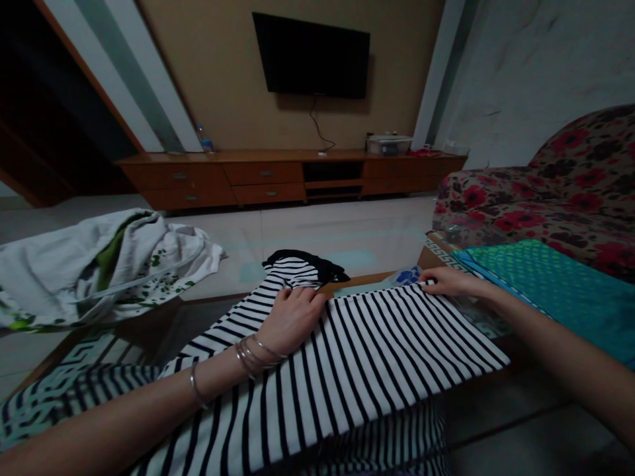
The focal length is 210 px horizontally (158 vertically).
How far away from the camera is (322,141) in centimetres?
181.5

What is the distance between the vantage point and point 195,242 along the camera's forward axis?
20.33 inches

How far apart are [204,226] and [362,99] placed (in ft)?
6.578

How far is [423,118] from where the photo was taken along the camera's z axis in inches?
69.33

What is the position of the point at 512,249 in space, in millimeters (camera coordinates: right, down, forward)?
(486, 38, 432)

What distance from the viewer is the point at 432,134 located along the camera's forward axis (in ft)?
6.321

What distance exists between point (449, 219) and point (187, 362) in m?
1.215

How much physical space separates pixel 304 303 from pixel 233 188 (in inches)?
61.54

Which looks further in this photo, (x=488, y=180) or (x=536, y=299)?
(x=488, y=180)

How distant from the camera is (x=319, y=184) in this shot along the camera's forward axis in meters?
1.696

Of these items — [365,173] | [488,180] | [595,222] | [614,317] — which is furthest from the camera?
[365,173]

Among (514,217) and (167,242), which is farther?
(514,217)

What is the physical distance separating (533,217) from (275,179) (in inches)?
61.05

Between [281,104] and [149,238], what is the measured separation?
1.780 metres

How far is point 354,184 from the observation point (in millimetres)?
1732

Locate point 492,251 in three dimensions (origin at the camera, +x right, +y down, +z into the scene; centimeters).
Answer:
(43.3, 4.3, 43.7)

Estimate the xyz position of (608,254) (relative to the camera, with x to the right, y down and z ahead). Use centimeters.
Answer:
(89.2, 6.4, 47.1)

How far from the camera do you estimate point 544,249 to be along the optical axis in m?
0.412

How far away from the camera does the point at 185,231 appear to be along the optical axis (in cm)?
55.3

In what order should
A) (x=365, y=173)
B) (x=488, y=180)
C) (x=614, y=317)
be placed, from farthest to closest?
(x=365, y=173) > (x=488, y=180) > (x=614, y=317)

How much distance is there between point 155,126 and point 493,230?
2.144 m

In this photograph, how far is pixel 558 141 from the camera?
2.866 feet

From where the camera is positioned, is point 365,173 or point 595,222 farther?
point 365,173
